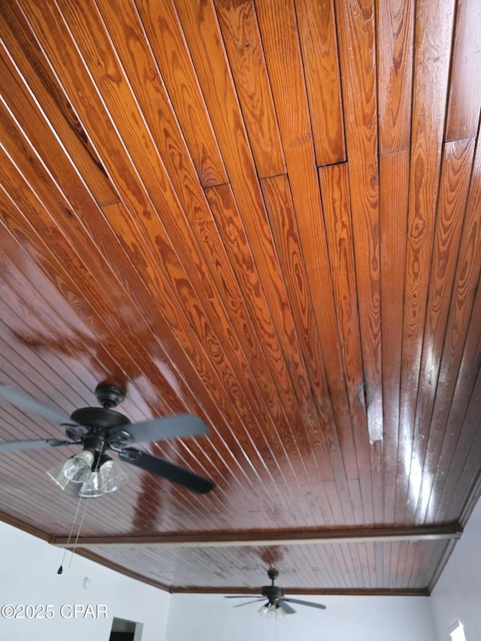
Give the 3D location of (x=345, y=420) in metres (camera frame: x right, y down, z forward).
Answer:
(0.50, 0.48, 2.11)

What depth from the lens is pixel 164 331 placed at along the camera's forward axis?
1.65 metres

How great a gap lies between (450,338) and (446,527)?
8.31ft

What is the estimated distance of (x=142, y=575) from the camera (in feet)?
18.8

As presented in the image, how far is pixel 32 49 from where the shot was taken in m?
0.91

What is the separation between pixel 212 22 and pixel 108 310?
3.22 ft

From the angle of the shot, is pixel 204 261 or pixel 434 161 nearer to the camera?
pixel 434 161

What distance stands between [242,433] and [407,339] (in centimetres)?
103

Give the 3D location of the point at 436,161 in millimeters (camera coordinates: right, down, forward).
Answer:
(473, -383, 1065)

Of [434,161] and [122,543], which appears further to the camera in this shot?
[122,543]

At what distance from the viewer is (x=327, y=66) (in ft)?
2.96

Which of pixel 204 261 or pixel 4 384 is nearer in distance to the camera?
pixel 204 261

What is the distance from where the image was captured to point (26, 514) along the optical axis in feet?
12.1

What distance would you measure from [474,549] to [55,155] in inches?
134

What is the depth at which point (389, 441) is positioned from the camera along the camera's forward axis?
2273mm

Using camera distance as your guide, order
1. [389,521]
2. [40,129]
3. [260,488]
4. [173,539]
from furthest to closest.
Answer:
[173,539]
[389,521]
[260,488]
[40,129]

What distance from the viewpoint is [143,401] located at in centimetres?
207

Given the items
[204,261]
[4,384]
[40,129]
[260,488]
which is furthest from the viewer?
[260,488]

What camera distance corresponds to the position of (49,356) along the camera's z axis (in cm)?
181

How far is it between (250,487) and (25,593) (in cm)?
248

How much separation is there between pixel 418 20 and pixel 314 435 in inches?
71.4

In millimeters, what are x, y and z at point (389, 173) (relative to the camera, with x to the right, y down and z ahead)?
(370, -366, 1094)

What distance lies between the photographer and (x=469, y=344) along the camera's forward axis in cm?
163
